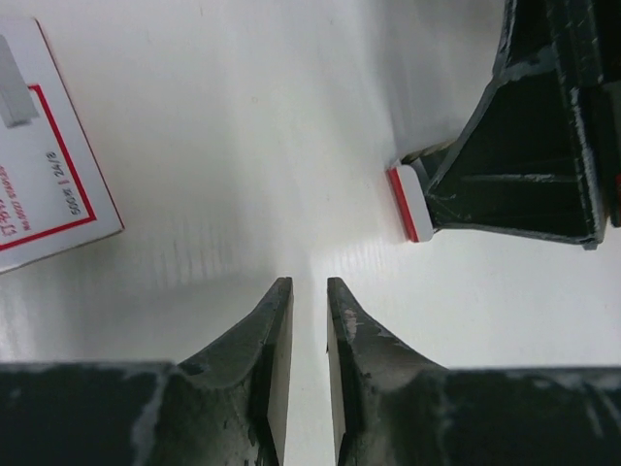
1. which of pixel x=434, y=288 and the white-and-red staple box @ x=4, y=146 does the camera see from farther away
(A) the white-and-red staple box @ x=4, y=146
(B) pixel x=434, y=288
(B)
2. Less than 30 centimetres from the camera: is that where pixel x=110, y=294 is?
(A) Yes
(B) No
(A)
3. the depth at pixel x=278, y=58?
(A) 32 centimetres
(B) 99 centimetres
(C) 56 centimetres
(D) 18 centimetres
(D)
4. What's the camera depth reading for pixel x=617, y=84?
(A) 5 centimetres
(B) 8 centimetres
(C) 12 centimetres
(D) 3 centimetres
(C)
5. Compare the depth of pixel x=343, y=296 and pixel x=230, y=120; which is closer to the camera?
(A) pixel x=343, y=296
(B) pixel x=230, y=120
(A)
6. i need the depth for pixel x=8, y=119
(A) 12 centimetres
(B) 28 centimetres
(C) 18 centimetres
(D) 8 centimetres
(A)
